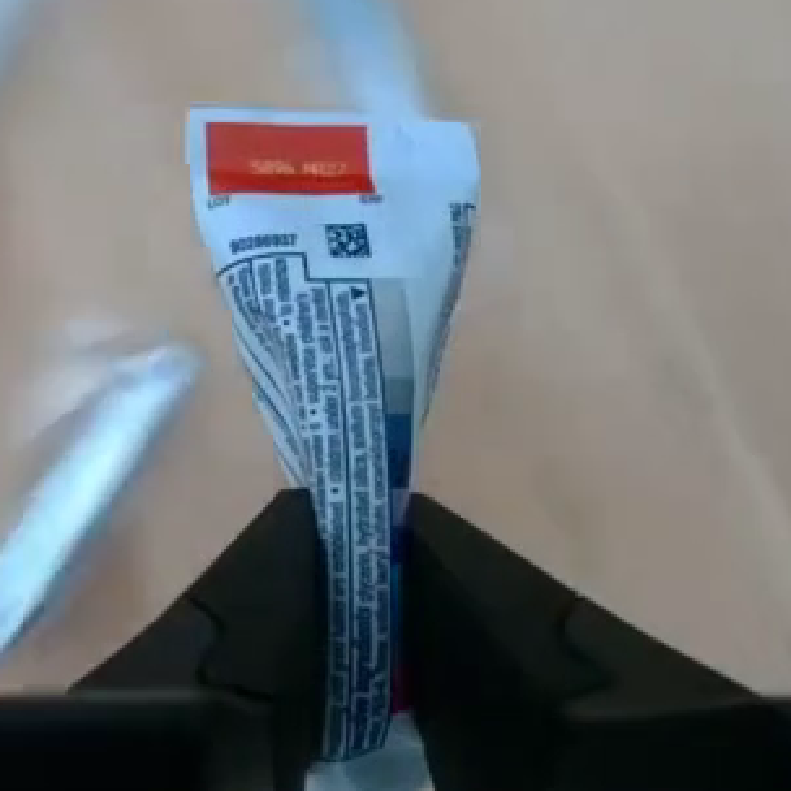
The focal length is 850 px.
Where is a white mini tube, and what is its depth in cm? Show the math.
Position in the image: (331, 357)
Opposite edges: (331, 113), (331, 761)
Span in the image = 761 - 113 = 648 px
True span ≈ 7.4 cm
Distance = focal length · true span / span in the image = 850 · 7.4 / 648 = 9.7 cm
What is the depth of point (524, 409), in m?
0.198
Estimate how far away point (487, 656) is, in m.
0.069
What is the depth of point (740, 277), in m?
0.194
